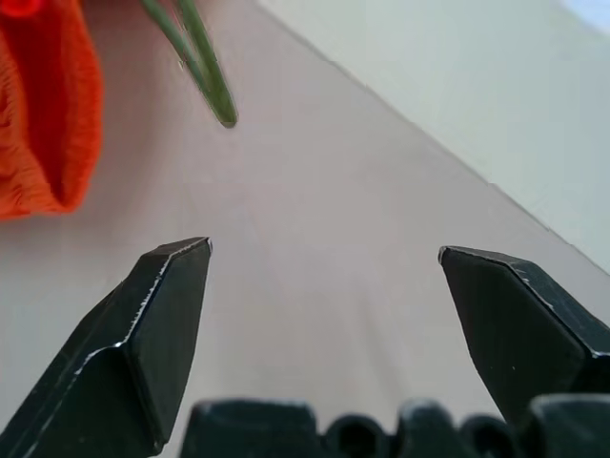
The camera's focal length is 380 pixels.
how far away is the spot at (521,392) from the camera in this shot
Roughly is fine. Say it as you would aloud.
seven centimetres
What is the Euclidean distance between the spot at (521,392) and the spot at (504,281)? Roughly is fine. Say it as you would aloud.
two centimetres
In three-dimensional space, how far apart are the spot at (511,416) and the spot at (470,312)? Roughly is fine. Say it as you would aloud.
two centimetres
